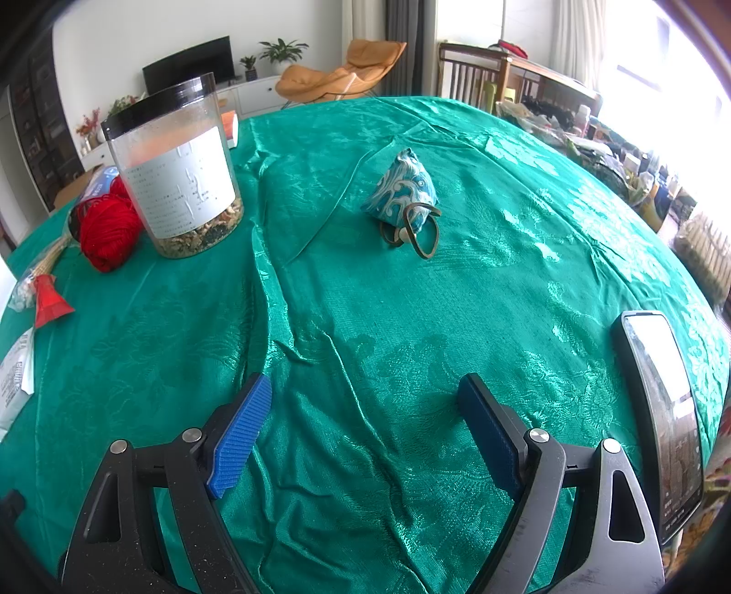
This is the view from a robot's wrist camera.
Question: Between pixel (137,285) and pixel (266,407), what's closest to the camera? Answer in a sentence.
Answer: The closer one is pixel (266,407).

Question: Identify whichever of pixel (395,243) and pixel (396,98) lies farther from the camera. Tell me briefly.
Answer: pixel (396,98)

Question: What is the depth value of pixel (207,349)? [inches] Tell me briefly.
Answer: Depth: 5.1 in.

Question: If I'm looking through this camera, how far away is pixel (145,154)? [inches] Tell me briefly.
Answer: Around 4.4 in.

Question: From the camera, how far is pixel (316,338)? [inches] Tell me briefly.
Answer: Looks like 5.2 in.

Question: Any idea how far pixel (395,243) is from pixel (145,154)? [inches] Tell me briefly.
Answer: ~6.6 in

